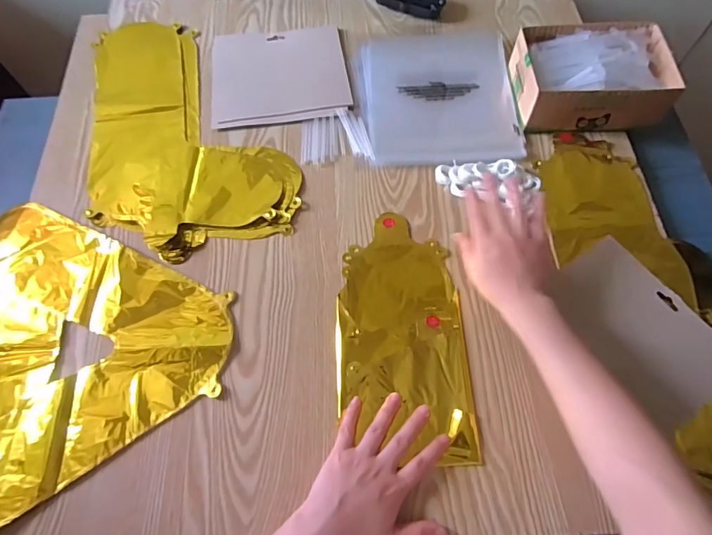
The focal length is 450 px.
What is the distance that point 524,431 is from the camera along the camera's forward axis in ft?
1.524

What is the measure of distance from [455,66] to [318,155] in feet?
0.861

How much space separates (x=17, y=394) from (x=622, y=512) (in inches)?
23.34

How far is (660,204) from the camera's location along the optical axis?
1.937 feet

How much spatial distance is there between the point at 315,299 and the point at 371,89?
1.092 feet

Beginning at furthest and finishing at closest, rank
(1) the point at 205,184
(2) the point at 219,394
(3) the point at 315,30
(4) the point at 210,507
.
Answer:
(3) the point at 315,30 > (1) the point at 205,184 > (2) the point at 219,394 > (4) the point at 210,507

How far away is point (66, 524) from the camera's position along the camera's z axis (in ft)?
1.431

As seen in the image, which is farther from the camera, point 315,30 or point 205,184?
point 315,30

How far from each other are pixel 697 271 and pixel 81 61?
916mm

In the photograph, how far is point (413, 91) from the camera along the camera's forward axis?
661 millimetres

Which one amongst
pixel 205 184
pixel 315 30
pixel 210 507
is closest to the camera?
pixel 210 507

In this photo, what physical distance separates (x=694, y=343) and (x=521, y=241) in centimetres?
22.0

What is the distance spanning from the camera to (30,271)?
548 mm

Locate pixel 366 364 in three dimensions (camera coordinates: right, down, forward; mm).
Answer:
(11, 105, 488)

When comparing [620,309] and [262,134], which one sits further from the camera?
[262,134]

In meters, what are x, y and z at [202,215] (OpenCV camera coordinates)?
(-0.194, -0.067, 0.575)

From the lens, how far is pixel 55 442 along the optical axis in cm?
47.0

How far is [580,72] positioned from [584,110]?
46 mm

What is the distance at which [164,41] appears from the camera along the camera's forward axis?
715mm

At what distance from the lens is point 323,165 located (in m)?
0.608

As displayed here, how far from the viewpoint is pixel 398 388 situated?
48.0 centimetres

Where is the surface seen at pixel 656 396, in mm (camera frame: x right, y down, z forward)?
(316, 136, 476)

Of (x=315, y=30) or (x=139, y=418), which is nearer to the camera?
(x=139, y=418)
